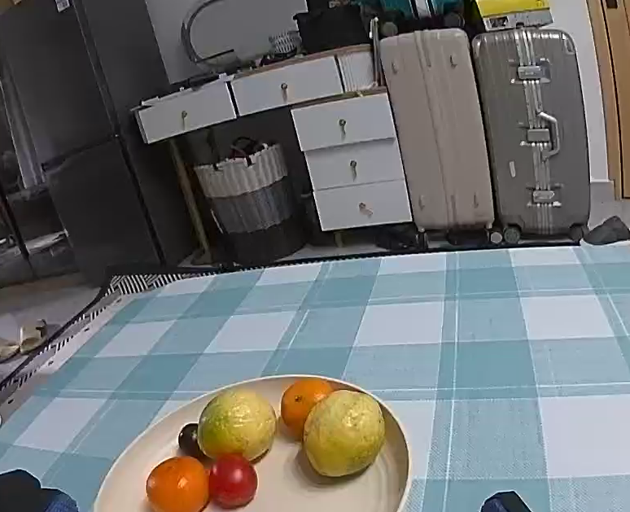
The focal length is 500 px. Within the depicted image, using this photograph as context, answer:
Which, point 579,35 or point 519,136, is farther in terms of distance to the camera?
point 579,35

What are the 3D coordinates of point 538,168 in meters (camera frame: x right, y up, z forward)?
(0.731, 0.315, 1.527)

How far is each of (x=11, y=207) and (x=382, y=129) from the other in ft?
6.606

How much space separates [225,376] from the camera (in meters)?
0.421

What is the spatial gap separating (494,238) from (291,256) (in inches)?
30.55

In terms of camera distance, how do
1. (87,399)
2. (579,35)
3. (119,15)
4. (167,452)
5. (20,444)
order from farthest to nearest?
(119,15) > (579,35) > (87,399) > (20,444) > (167,452)

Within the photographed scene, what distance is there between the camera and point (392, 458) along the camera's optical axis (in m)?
0.272

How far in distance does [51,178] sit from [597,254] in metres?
2.217

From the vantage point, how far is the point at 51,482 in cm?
32.3

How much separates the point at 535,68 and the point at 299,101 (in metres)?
0.797

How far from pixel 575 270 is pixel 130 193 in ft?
6.103

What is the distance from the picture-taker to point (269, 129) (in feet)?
6.913

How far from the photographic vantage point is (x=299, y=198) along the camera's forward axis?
1.991 m

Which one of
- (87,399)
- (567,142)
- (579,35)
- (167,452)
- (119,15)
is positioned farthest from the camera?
(119,15)

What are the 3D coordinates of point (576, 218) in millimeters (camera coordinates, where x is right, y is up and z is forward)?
(887, 166, 1546)

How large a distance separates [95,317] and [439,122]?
4.864ft

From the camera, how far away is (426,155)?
1.654 meters

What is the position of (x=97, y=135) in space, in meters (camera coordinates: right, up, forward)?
(-0.884, 0.539, 1.916)

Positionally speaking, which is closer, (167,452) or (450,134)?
(167,452)

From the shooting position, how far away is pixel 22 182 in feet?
7.568

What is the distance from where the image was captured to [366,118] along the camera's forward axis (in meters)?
1.661

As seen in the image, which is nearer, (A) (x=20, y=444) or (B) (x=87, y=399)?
(A) (x=20, y=444)

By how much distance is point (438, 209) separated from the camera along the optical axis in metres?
1.720
